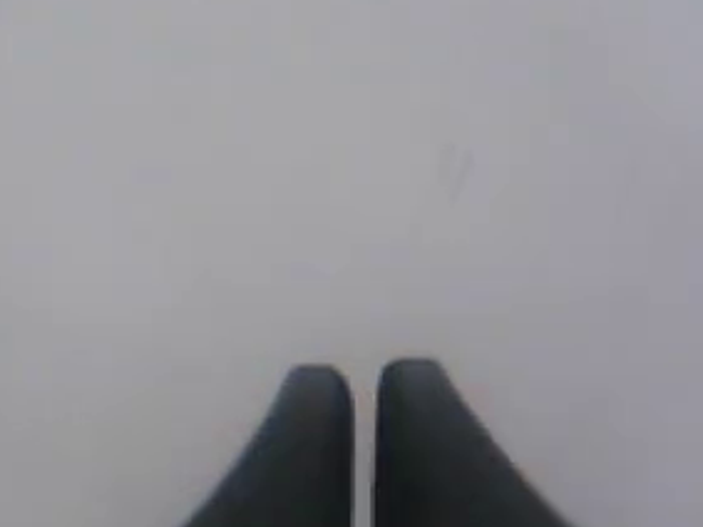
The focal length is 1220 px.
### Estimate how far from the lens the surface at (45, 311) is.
Approximately 65.1 cm.

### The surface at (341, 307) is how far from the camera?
Approximately 66.2 cm.

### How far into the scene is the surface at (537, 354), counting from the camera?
Approximately 67.5 cm.

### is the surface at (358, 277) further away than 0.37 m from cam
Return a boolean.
True

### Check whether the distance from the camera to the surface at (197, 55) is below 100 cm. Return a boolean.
True

